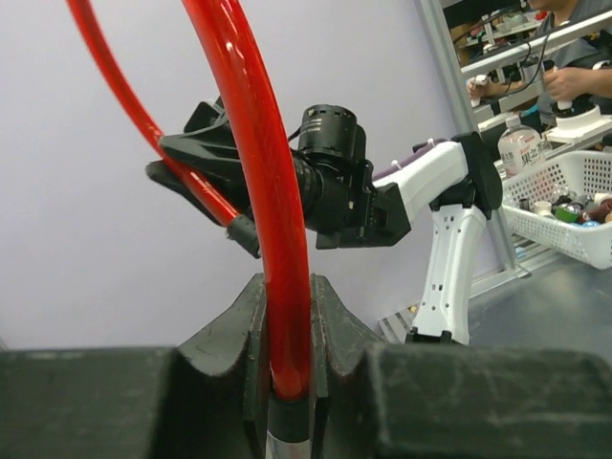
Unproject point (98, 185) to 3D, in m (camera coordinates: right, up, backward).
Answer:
(-0.381, 0.080, -0.743)

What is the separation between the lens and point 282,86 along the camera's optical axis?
2.370 feet

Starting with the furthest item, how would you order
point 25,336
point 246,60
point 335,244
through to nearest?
point 25,336, point 335,244, point 246,60

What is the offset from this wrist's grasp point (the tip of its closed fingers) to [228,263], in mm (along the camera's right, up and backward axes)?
(-146, -48, -659)

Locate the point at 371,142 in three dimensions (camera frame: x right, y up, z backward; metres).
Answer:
(0.120, 0.161, -0.766)

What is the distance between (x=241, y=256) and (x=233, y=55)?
2.384 ft

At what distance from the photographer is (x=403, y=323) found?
84.6cm

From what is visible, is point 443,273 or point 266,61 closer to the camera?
point 443,273

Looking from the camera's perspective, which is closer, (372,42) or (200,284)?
(372,42)

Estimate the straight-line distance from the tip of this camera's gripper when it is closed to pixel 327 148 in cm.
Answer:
26.1

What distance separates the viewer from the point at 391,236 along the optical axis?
42.8cm

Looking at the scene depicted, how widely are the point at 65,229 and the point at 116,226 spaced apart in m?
0.094

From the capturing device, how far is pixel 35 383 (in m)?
0.032

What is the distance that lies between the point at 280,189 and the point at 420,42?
0.727 meters

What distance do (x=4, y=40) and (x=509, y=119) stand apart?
3.427 ft

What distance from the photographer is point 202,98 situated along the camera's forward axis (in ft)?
2.358

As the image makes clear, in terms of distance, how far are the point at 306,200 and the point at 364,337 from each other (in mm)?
282

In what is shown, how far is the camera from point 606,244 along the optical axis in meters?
0.706

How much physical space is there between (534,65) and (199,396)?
102.8 centimetres

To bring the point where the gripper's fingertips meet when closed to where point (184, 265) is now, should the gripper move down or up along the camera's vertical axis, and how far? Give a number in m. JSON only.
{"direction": "down", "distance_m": 0.051}

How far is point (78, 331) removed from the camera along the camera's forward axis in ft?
2.679

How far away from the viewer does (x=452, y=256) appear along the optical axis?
56.5 centimetres

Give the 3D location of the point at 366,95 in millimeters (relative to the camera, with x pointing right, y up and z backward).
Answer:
(108, 240, -742)

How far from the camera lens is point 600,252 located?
28.34 inches

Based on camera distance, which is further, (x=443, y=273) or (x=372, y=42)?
(x=372, y=42)

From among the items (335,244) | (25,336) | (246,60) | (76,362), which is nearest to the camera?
(76,362)

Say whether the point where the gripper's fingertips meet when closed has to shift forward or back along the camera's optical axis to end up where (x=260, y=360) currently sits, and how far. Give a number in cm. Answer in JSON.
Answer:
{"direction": "back", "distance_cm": 5.6}
